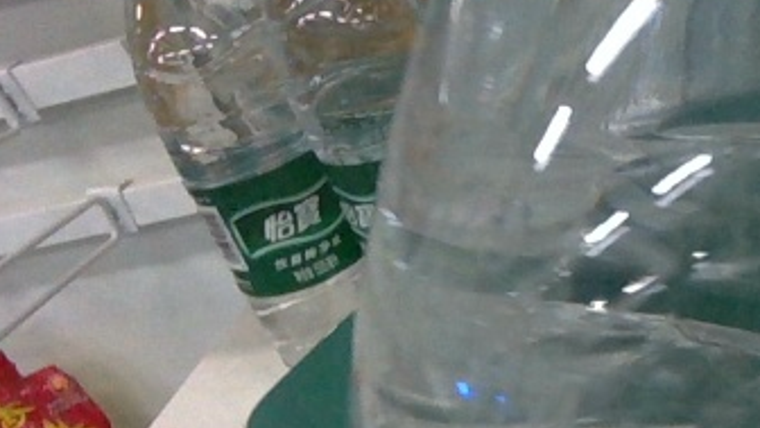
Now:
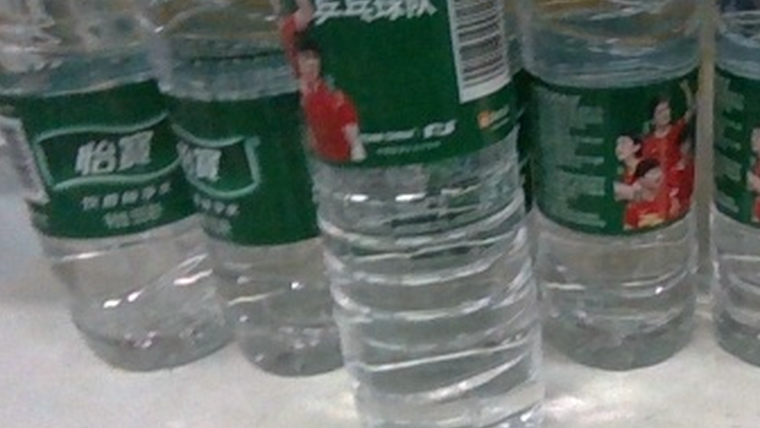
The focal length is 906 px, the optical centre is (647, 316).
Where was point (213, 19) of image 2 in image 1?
[349, 87]
